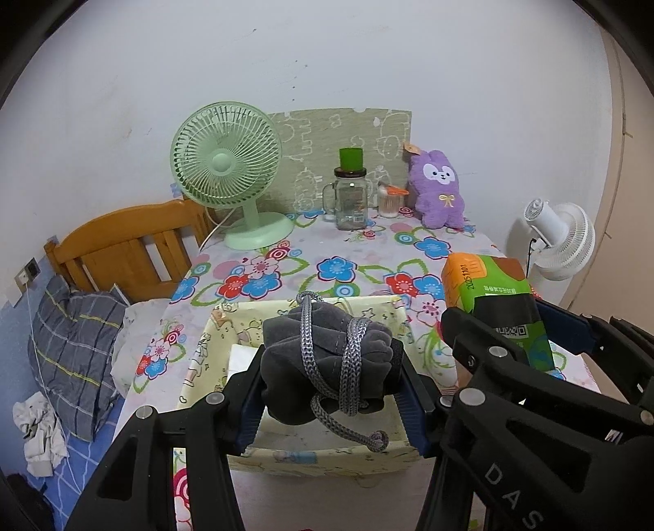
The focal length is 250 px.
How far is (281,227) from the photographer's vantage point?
580mm

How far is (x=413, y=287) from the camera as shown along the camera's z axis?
40.7 cm

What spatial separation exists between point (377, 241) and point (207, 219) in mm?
473

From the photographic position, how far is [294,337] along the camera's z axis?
0.320 feet

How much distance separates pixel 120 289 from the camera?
0.742 m

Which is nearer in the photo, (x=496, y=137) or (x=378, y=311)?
(x=378, y=311)

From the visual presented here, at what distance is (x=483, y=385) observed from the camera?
6.5 cm

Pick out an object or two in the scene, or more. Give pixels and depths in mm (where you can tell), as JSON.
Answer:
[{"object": "green fan", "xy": [227, 163], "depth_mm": 377}, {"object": "braided cord", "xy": [352, 360]}, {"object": "yellow fabric bin", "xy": [384, 315], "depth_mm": 257}]

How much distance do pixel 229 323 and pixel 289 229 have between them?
0.379 meters

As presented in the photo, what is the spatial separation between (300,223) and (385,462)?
57.3 cm

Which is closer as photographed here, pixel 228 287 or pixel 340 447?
pixel 340 447

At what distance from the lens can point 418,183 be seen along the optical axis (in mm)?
566

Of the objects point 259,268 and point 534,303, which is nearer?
point 534,303

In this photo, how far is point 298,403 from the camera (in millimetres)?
87

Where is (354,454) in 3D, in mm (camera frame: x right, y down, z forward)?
(16, 106, 133)

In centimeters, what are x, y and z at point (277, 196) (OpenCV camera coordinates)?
(-14.4, -24.7, 65.7)

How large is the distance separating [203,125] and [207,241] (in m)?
0.326

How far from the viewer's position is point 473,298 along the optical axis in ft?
0.348
